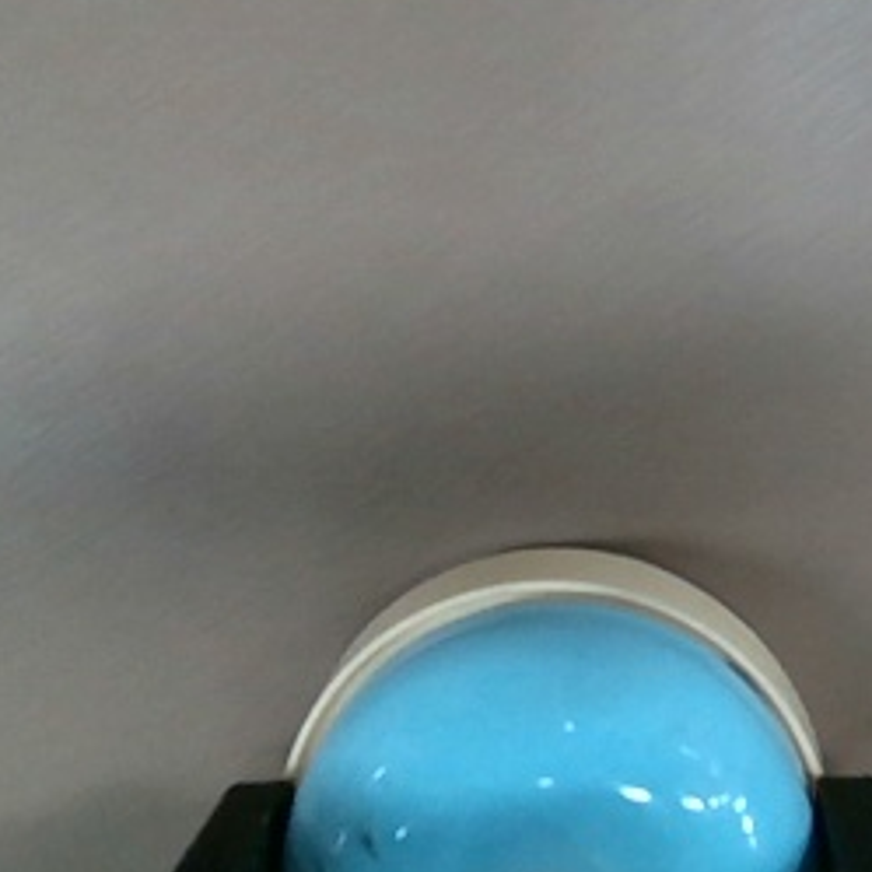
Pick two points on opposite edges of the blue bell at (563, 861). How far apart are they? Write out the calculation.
Physical size: about 5.0 cm
Edges: (288, 861), (814, 861)
Size in pixels = 814 - 288 = 526 px
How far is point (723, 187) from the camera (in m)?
0.158
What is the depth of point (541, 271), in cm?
16.1
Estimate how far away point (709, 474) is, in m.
0.161
